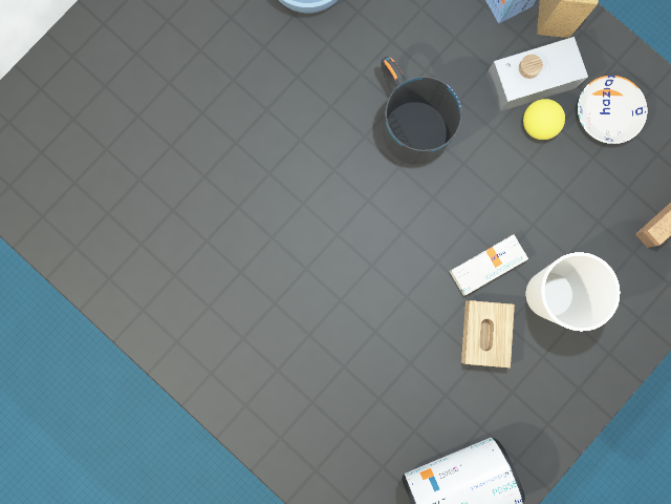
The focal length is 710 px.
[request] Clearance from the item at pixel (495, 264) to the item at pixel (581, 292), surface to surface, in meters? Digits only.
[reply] 0.02
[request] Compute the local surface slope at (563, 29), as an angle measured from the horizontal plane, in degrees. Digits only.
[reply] 90
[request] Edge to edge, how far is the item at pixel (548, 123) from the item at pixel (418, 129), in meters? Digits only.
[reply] 0.08
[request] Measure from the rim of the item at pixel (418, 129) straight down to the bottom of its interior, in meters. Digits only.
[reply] 0.08
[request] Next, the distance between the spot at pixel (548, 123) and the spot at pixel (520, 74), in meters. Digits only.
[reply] 0.06
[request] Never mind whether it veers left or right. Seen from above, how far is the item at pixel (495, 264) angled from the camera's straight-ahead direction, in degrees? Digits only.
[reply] 60
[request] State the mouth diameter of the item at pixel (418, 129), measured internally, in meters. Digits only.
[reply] 0.08
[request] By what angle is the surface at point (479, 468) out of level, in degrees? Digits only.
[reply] 35
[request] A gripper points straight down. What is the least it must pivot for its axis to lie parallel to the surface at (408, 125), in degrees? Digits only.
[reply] 90
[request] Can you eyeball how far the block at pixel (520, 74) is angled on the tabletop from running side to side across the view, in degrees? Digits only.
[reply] 17
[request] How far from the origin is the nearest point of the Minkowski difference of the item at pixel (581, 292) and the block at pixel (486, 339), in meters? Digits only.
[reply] 0.02
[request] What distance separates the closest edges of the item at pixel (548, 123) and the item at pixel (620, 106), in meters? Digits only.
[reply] 0.02
